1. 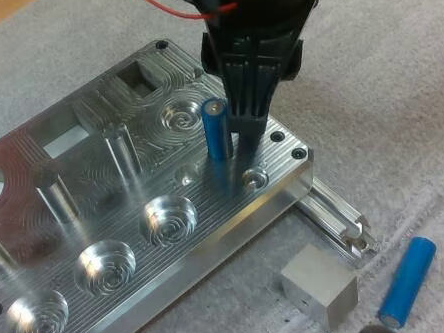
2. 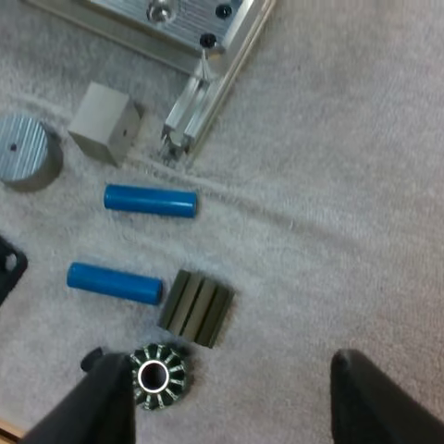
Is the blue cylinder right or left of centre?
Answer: left
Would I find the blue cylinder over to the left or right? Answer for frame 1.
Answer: right
